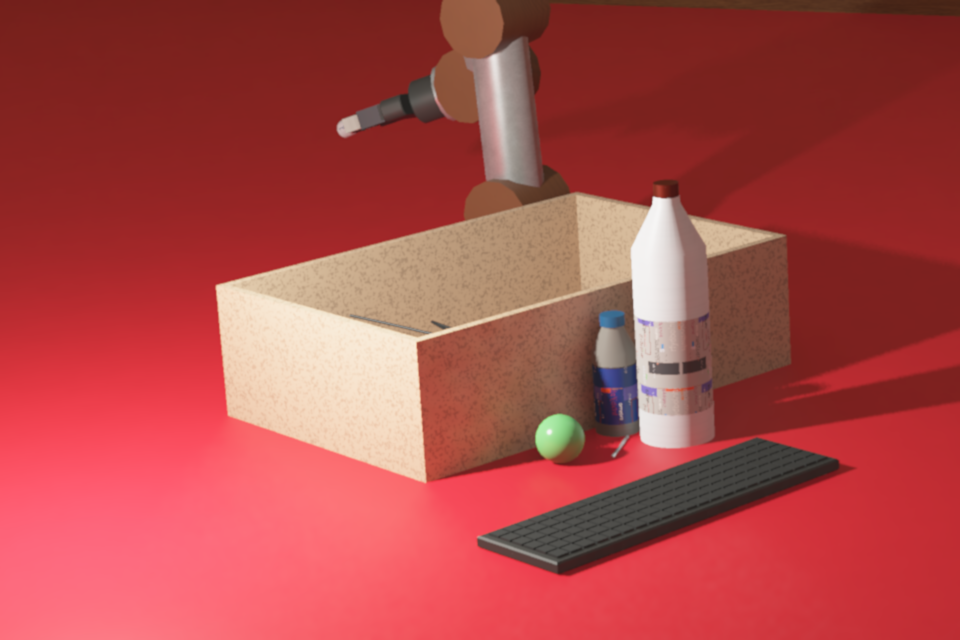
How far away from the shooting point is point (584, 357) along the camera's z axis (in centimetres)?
347.3

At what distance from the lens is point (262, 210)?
4716mm

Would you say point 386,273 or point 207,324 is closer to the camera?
point 386,273

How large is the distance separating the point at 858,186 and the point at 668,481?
1477mm

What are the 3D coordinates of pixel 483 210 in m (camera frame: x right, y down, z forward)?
(0.005, -0.154, 4.057)

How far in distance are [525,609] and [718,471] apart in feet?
1.350

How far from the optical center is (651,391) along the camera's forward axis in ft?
11.168

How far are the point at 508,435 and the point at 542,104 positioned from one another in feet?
6.748

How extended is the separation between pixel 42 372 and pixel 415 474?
745 mm

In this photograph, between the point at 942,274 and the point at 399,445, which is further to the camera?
the point at 942,274

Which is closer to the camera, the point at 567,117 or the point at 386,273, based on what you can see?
the point at 386,273

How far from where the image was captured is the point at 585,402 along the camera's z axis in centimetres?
348.7

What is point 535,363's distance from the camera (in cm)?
342.4

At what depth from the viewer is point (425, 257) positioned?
3794mm

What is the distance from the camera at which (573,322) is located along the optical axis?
345.2cm

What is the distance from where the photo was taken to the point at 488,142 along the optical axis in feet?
13.267

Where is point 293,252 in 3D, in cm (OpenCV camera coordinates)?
(-28.6, -10.3, 443.4)

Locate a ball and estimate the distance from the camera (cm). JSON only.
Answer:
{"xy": [560, 438], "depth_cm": 335.2}
